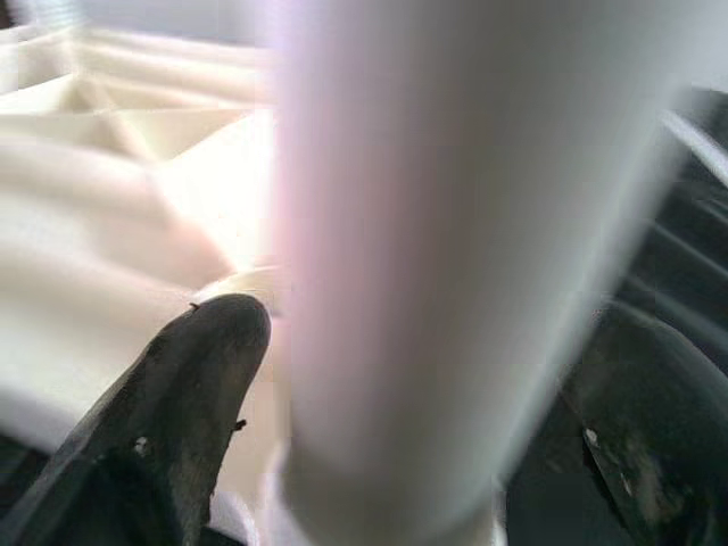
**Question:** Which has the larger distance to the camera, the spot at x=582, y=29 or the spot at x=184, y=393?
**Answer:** The spot at x=184, y=393 is the more distant one.

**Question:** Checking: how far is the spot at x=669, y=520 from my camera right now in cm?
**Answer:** Depth: 6.1 cm.

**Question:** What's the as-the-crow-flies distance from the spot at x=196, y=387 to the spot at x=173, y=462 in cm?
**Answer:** ~1.0 cm

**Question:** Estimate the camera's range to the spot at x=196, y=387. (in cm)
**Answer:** Roughly 6.7 cm.

